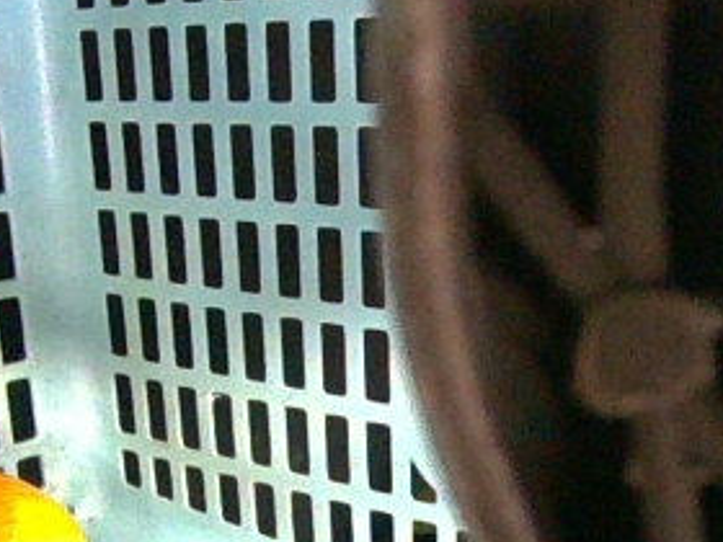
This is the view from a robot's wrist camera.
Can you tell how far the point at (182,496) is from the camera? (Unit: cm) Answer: 33.4 cm
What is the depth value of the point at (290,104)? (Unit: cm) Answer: 27.3 cm
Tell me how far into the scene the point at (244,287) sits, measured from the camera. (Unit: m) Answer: 0.297 m
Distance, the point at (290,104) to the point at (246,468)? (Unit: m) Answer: 0.111 m
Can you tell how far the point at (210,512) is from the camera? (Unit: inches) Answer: 12.9 in
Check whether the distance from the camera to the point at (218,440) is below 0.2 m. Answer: no
